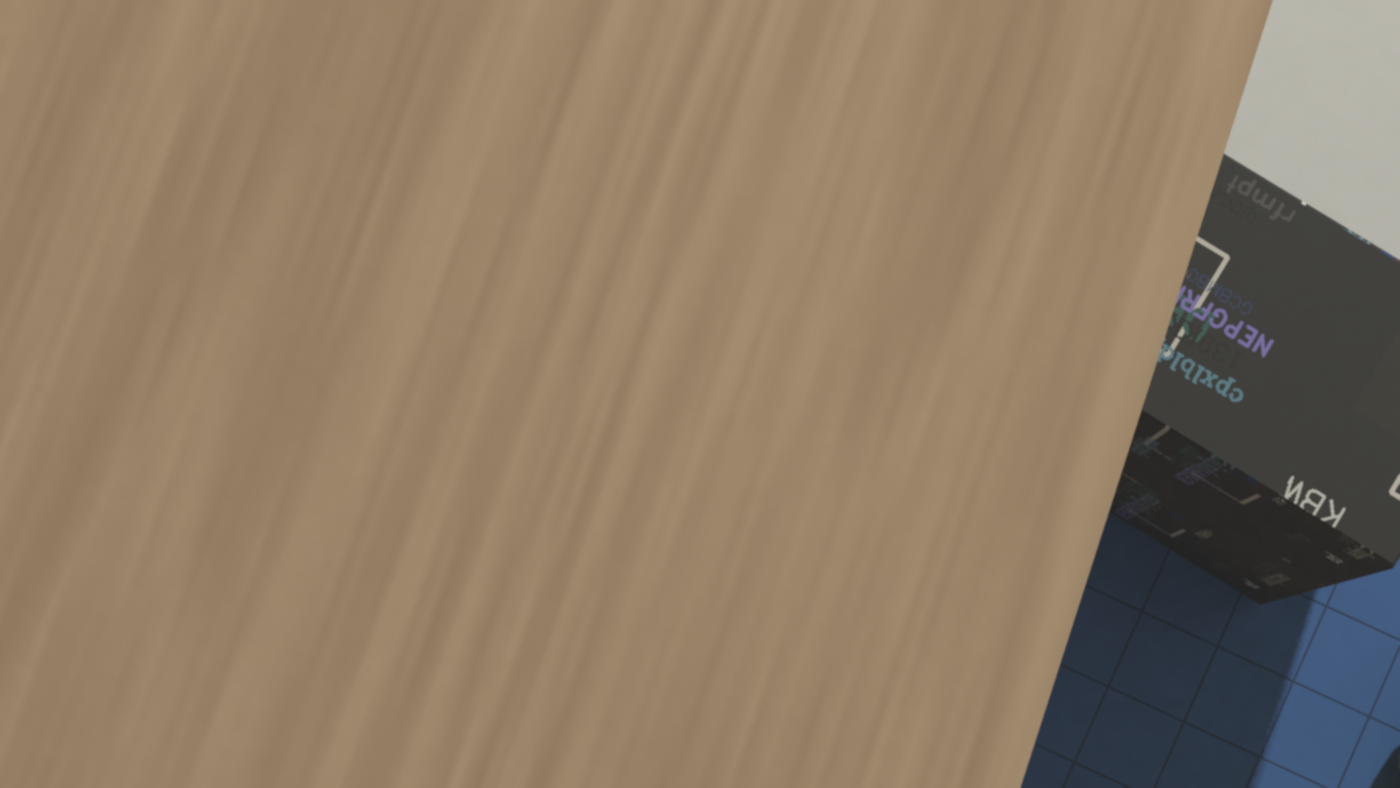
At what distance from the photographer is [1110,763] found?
0.840 meters

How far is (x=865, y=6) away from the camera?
0.335m

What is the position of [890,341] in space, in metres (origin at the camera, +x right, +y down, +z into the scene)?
(0.020, -0.006, 0.331)

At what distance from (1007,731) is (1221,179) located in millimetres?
384

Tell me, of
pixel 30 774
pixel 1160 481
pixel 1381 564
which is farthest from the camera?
pixel 1160 481

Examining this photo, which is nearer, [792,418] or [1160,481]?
[792,418]

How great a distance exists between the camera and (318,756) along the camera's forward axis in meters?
0.325

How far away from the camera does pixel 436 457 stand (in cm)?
32.9

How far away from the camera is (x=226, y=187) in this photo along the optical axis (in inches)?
13.09

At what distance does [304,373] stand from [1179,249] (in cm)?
9.4

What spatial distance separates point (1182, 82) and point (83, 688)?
0.438 ft

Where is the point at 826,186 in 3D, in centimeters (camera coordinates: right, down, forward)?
(1.4, -2.2, 33.2)

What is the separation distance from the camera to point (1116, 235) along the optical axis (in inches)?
13.07

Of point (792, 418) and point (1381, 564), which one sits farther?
point (1381, 564)

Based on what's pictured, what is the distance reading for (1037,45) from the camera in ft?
1.097

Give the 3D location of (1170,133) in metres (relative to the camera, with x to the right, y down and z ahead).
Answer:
(0.051, -0.028, 0.333)

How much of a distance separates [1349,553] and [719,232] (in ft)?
1.296

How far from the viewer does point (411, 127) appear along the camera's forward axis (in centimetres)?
33.3

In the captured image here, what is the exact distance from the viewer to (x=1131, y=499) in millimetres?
804

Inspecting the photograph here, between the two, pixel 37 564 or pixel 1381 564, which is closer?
pixel 37 564

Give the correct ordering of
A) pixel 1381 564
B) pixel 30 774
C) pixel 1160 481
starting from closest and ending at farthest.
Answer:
pixel 30 774 → pixel 1381 564 → pixel 1160 481

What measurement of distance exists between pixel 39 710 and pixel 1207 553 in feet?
1.735

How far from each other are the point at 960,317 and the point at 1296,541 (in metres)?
0.408
